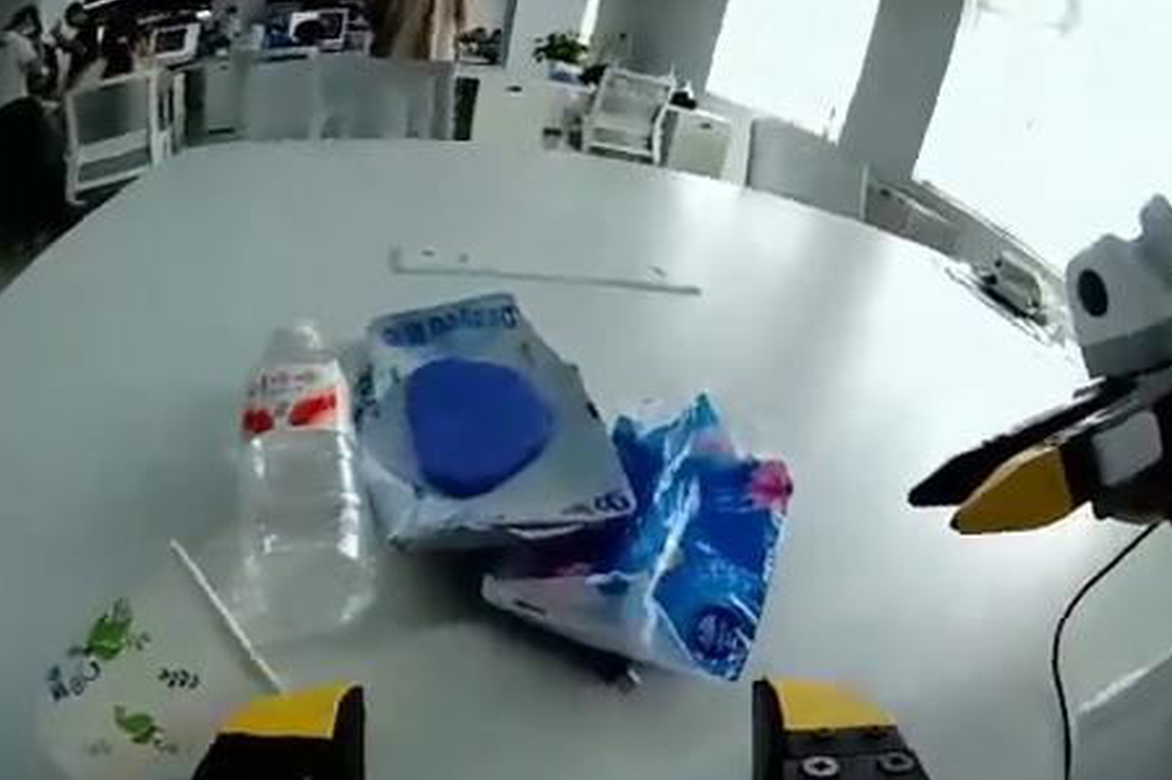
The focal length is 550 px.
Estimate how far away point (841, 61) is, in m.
2.458
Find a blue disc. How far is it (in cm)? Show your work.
Pixel: (481, 423)
Edges: (414, 438), (546, 405)
Size in the image = √((546 - 414)² + (438 - 405)²) = 136 px
Real size ≈ 7.1 cm
Distance from the camera = focal length · real size / size in the image = 550 · 7.1 / 136 = 28.7 cm
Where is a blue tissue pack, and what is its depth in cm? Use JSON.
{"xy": [713, 530], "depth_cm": 23.4}
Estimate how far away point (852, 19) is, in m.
2.271
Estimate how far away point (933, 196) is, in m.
2.063
